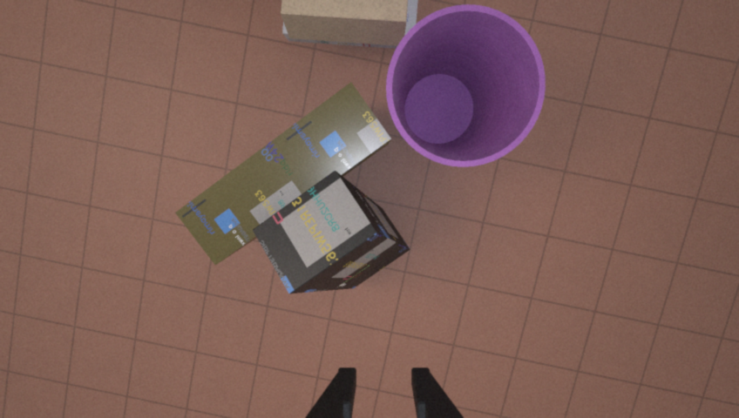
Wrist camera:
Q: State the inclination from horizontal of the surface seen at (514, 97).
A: 84°
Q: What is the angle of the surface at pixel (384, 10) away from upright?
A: 75°
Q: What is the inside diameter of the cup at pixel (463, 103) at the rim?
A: 86 millimetres
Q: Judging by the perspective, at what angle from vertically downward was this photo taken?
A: 7°
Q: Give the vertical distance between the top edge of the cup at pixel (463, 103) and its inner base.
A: 122 millimetres
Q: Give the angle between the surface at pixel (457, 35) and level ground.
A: 84°
